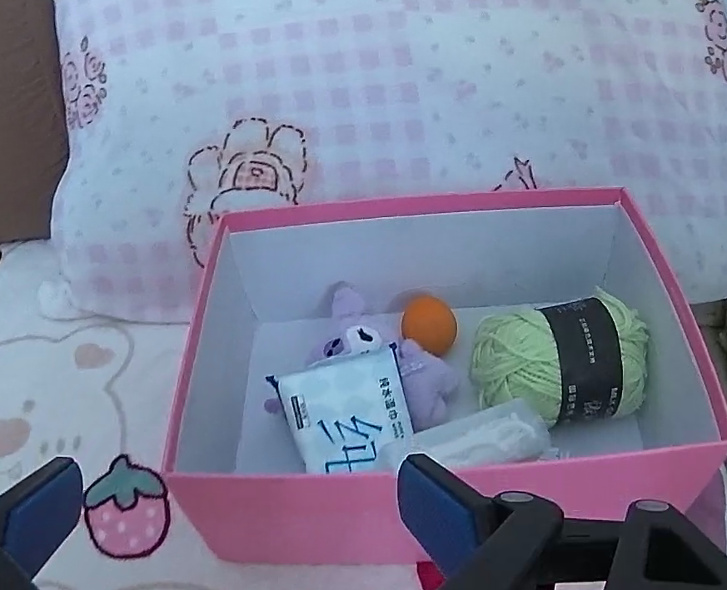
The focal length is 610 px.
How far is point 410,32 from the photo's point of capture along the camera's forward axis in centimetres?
43.7

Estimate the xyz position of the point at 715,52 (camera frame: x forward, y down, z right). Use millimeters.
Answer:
(436, -203, 308)

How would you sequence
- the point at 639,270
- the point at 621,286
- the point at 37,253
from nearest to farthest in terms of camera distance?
the point at 639,270
the point at 621,286
the point at 37,253

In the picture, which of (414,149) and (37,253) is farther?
(37,253)

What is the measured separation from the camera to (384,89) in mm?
450

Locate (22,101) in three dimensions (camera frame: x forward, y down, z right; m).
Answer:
(0.478, -0.181, -0.299)

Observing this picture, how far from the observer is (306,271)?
1.464ft

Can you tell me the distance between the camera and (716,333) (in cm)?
74.1

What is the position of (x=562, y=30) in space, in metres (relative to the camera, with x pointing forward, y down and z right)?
(0.433, -0.202, 0.161)

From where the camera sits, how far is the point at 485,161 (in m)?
0.45

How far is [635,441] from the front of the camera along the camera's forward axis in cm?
38.0

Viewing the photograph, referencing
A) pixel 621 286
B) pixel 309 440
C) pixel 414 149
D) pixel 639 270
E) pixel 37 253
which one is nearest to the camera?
pixel 309 440

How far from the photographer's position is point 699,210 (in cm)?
44.9

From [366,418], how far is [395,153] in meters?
0.20

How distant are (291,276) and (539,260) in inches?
7.18

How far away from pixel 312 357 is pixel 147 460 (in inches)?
5.26

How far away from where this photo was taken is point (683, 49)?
432 mm

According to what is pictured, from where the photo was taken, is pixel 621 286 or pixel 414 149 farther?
pixel 414 149

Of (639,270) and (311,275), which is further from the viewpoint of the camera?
(311,275)

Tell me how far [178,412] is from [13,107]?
36.6 centimetres

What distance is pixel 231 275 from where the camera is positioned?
0.42 metres

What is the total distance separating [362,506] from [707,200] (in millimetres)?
373

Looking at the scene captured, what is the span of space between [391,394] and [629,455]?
0.16 meters
